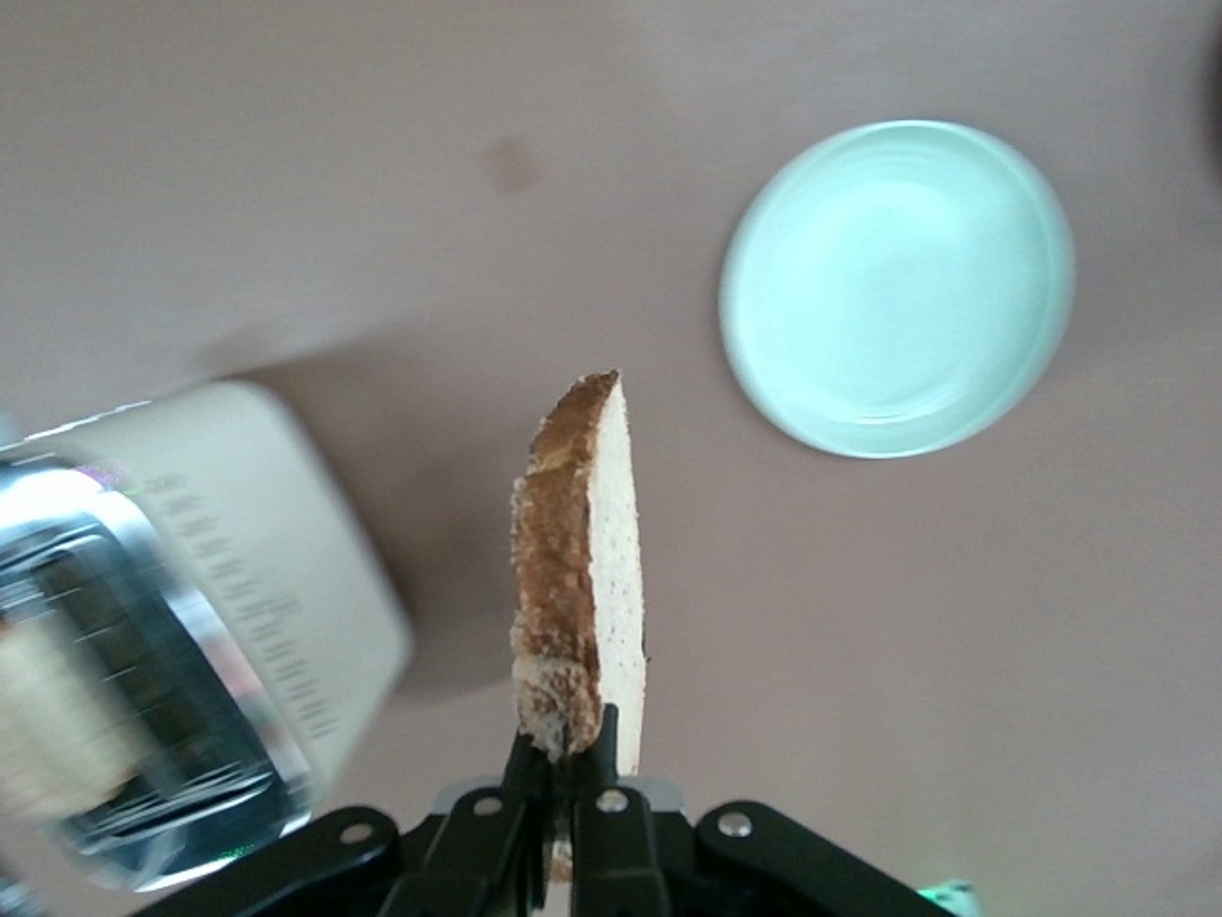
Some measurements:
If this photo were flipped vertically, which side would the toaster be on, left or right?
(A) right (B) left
(B) left
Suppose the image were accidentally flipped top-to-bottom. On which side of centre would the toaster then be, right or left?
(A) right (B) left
(B) left
